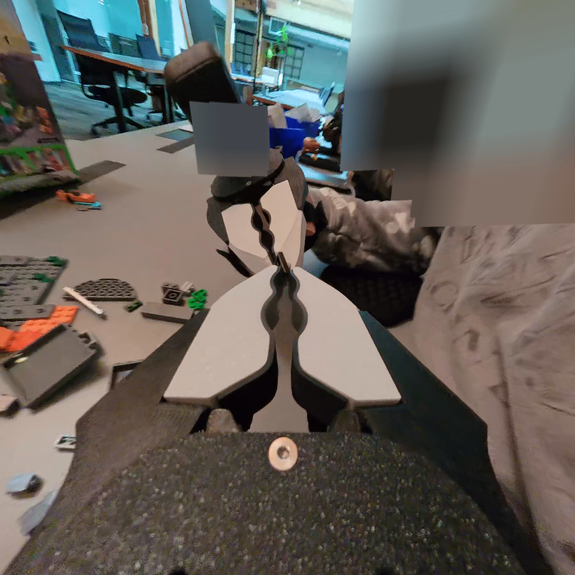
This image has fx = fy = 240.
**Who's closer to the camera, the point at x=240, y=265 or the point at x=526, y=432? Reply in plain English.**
Of the two, the point at x=240, y=265 and the point at x=526, y=432, the one nearest the camera is the point at x=526, y=432.

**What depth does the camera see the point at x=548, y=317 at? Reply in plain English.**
The picture puts the point at x=548, y=317 at a depth of 6.4 inches.

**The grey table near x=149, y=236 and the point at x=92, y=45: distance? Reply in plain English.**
The vector from the grey table near x=149, y=236 to the point at x=92, y=45 has a length of 152.5 inches.

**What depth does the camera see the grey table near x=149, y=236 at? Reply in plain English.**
Along the camera's viewing axis, the grey table near x=149, y=236 is 14.1 inches out.

